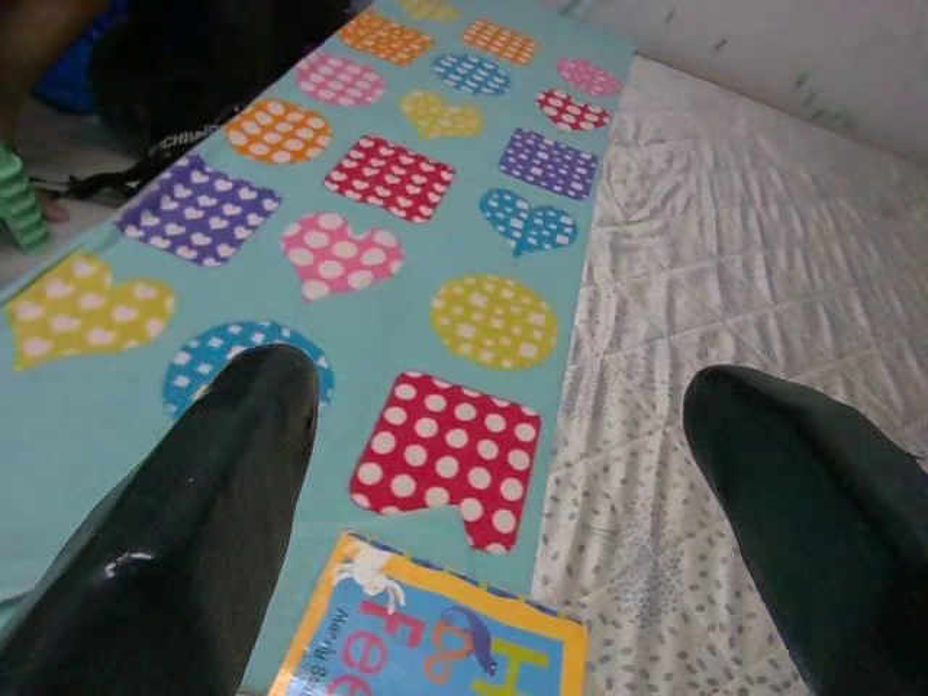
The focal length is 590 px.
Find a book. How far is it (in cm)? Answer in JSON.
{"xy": [435, 644], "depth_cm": 37.9}
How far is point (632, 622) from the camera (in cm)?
43.3
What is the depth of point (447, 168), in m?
0.760
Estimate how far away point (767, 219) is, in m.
0.888
